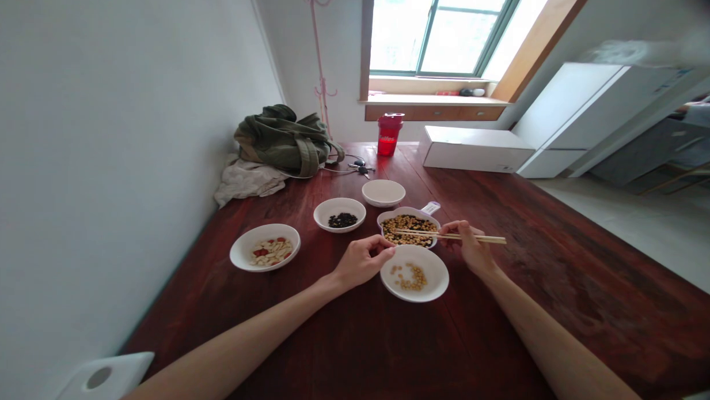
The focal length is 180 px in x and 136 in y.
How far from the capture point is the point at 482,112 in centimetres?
179.7

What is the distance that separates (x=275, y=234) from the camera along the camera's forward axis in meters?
0.409

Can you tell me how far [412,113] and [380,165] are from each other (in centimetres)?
156.9

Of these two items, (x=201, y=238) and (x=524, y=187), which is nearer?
(x=201, y=238)

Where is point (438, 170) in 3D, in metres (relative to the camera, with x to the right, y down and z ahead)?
(0.321, -0.150, 0.679)

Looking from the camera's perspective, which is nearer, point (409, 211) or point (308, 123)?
point (409, 211)

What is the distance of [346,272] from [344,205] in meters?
0.212

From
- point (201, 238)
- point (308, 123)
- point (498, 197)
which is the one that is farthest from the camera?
point (308, 123)

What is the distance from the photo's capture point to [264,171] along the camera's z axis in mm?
541

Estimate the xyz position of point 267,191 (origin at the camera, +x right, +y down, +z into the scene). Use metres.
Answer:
(-0.257, -0.032, 0.552)

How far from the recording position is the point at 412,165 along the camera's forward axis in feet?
2.311

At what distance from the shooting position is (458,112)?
1.784 metres

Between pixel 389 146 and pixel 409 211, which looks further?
pixel 389 146

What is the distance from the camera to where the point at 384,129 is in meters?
0.657

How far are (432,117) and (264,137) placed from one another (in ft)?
6.177

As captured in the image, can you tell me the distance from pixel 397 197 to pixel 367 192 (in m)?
0.081

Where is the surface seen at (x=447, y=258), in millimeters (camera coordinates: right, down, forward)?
(191, 160, 372)

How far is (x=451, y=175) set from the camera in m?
0.654

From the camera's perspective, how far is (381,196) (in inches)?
18.47

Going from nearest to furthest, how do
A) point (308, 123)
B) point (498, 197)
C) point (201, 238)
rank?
point (201, 238) < point (498, 197) < point (308, 123)

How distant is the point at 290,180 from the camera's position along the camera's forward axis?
61.1 cm

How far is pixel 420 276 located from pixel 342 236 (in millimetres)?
197

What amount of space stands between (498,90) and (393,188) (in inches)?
95.99
